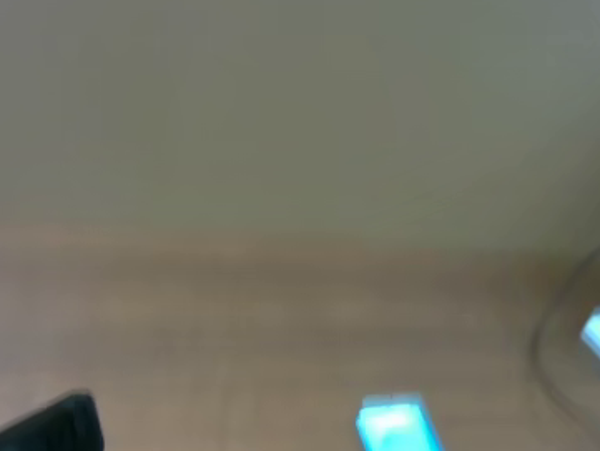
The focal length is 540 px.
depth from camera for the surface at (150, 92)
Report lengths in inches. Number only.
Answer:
25.9
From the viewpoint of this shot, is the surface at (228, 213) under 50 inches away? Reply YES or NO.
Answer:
YES
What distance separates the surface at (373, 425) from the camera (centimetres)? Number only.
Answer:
51.2
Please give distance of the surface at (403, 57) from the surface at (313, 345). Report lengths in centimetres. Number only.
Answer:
37.4
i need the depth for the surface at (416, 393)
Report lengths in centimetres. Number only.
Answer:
56.6
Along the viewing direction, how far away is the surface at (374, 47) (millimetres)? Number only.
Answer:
667
